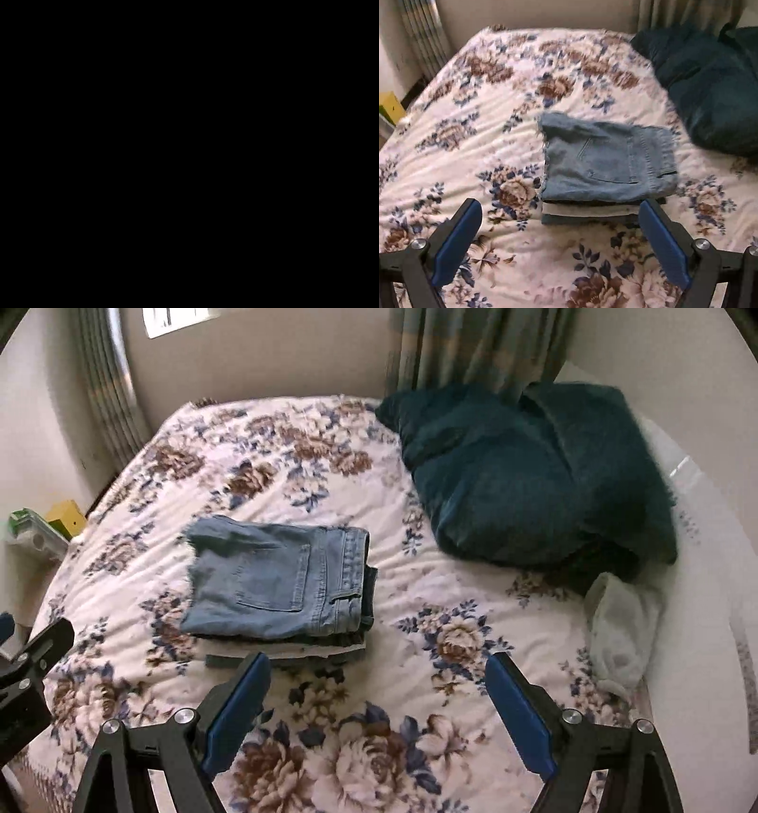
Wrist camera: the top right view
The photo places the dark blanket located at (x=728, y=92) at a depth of fifty-nine centimetres.
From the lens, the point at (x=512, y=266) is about forty-seven centimetres away.
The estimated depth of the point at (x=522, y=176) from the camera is sixty-two centimetres.
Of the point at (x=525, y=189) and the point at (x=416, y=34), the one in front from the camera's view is the point at (x=525, y=189).
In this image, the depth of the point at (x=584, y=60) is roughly one hundred centimetres.
